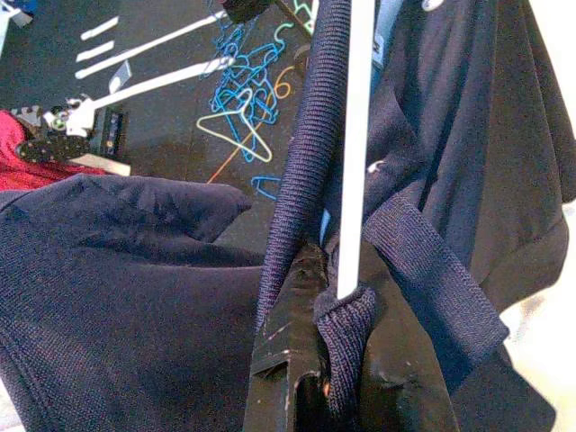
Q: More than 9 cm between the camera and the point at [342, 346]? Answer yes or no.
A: no
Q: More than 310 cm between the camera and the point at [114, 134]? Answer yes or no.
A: no
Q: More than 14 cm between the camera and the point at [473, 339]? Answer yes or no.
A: no
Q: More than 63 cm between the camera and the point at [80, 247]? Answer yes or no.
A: no
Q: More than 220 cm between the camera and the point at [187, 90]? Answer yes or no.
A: no
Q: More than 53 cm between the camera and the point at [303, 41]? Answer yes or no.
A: yes
